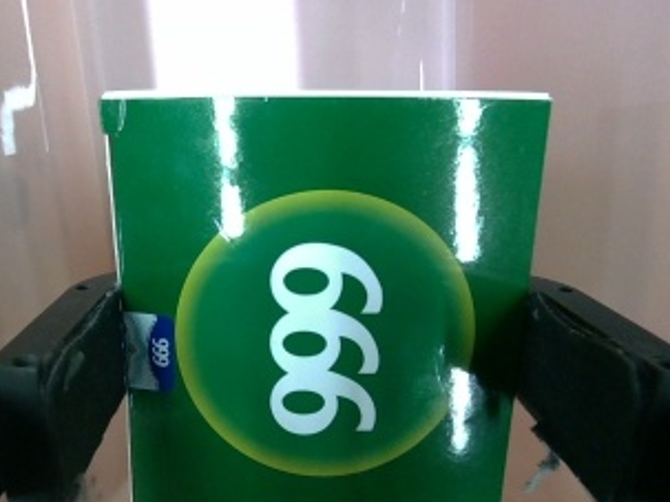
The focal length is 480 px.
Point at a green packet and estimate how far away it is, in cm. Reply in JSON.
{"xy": [326, 215], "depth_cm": 8.0}
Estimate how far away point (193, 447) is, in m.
0.090
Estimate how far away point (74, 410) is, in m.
0.071
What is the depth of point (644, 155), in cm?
19.4
